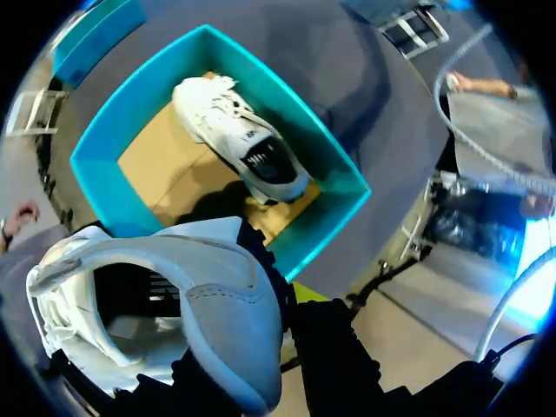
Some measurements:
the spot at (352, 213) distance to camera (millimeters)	232
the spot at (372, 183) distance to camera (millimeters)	393
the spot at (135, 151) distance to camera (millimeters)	276
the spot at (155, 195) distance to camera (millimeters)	298
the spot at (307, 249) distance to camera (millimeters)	238
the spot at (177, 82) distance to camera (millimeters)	243
